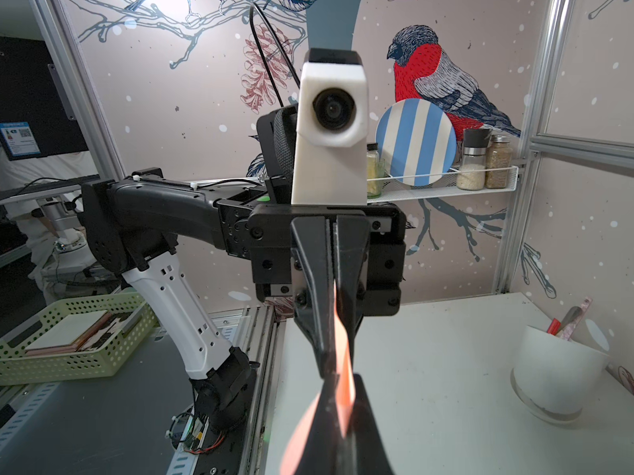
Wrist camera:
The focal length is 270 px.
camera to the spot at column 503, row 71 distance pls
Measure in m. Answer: 0.601 m.
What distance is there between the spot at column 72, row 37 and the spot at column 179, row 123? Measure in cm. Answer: 21.7 cm.
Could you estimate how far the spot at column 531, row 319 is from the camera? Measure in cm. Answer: 66.3 cm.
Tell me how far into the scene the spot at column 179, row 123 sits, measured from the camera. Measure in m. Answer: 0.643 m.
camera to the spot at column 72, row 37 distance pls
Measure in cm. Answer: 56.7 cm.
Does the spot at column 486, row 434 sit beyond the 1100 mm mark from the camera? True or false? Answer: False.
